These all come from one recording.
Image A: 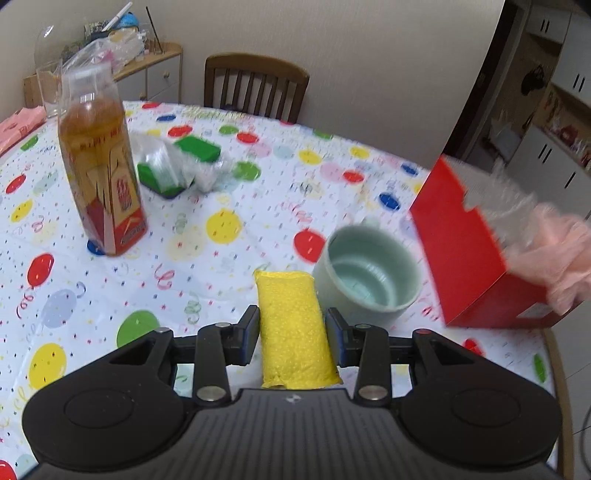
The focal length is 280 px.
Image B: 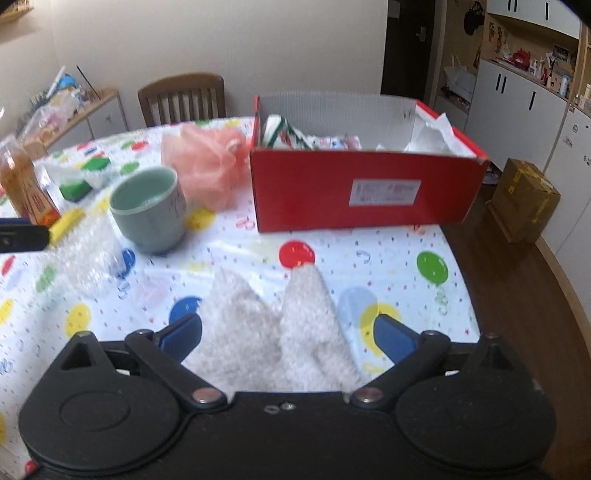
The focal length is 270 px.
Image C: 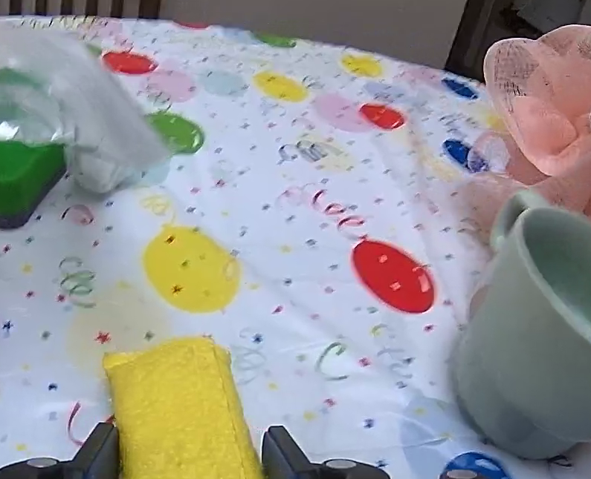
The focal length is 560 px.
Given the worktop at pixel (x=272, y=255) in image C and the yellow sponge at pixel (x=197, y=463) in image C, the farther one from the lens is the worktop.
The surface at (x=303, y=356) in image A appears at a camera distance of twelve centimetres.
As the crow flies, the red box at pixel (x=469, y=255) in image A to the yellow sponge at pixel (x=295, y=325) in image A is twenty-three centimetres.
